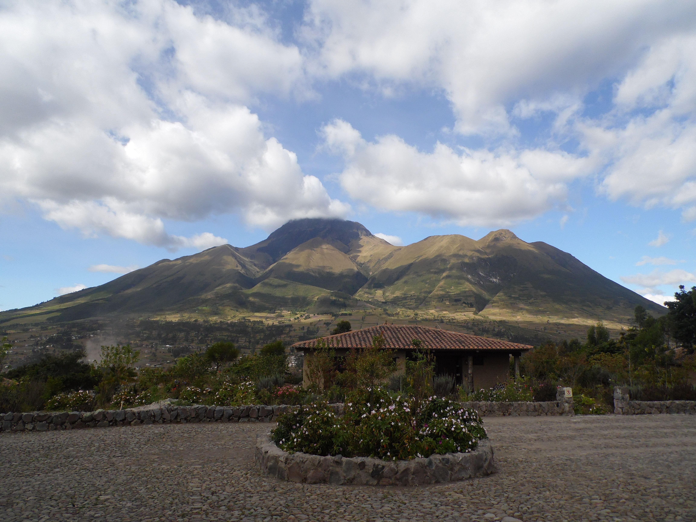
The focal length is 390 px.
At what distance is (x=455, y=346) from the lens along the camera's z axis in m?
22.2

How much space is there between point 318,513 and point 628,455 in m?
6.47

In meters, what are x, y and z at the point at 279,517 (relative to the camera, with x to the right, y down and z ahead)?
(-0.77, 2.90, 4.42)

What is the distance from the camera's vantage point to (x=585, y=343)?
178ft

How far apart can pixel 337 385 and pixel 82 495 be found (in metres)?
9.86

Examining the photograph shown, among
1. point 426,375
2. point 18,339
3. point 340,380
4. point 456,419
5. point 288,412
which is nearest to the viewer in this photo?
point 456,419

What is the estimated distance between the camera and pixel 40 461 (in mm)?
7066

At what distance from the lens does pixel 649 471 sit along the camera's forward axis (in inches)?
250

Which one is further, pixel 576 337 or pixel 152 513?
pixel 576 337

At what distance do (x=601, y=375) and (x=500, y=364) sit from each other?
6.61 meters

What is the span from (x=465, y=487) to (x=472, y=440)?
1117 mm

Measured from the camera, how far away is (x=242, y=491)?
537cm

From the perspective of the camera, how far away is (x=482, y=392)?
1502 centimetres

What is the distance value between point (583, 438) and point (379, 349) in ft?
26.4

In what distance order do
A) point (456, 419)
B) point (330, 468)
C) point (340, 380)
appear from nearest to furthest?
point (330, 468) < point (456, 419) < point (340, 380)

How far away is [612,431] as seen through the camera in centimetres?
1041

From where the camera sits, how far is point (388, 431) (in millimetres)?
6219

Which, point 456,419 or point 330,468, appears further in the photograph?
point 456,419

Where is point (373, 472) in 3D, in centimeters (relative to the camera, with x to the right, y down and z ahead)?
(37, 305, 564)

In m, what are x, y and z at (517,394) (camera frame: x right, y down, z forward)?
(6.26, 4.95, 14.49)

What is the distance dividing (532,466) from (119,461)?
726cm

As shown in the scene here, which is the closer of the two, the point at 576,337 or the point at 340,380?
the point at 340,380

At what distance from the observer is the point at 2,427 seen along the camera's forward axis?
9922mm
